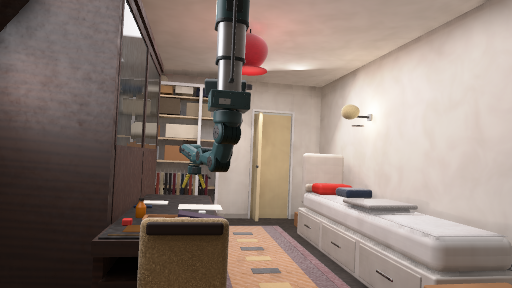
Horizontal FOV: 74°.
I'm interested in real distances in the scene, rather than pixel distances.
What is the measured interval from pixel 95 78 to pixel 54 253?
40.58 inches

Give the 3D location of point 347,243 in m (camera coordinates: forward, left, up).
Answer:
(3.667, -0.993, -1.080)

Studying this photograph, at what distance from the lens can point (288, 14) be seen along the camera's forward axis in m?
3.506

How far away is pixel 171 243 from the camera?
4.923 ft

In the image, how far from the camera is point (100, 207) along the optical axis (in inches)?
77.69

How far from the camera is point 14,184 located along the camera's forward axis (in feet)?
6.215

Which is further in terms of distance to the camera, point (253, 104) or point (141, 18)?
point (253, 104)

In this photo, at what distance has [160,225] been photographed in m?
1.475

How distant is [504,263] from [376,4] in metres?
2.422

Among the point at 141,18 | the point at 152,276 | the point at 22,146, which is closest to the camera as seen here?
the point at 152,276

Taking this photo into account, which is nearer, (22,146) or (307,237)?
(22,146)

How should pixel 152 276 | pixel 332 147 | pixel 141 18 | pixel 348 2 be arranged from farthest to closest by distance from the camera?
pixel 332 147 → pixel 348 2 → pixel 141 18 → pixel 152 276

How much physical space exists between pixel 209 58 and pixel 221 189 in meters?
2.556

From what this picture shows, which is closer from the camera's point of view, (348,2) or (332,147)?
(348,2)

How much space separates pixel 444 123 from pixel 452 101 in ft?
0.776

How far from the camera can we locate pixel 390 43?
13.890 ft

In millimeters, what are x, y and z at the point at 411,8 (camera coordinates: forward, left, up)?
(3249, -1496, 1303)

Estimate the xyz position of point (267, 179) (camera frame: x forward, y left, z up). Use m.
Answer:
(6.724, -0.229, -0.707)

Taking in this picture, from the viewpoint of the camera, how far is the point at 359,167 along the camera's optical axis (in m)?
5.216

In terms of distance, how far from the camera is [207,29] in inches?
158.52

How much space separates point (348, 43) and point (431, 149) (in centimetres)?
165.1

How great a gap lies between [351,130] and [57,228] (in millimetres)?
4566

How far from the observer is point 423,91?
3834 mm
